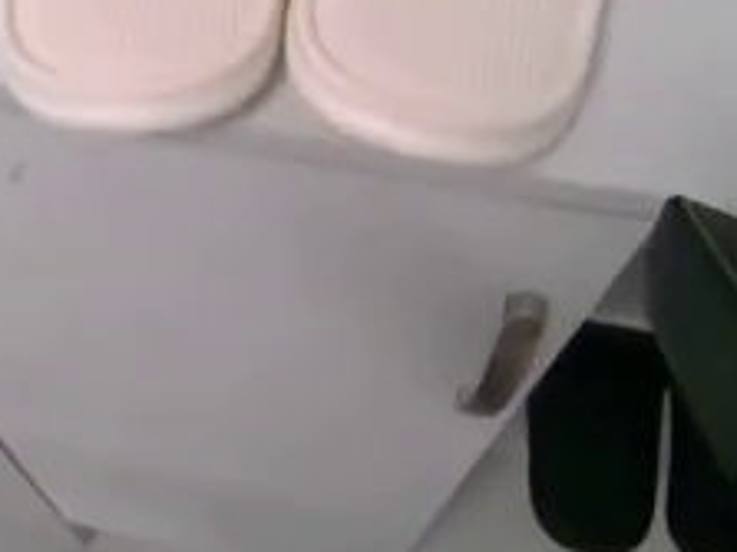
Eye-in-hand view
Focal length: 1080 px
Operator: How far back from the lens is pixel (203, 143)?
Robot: 28.1 cm
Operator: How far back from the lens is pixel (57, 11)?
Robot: 26.3 cm
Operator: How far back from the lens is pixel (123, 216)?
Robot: 32.4 cm
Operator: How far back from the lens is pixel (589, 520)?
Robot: 71.5 cm
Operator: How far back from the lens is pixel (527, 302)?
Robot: 33.7 cm
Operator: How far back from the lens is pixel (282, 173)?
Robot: 29.0 cm
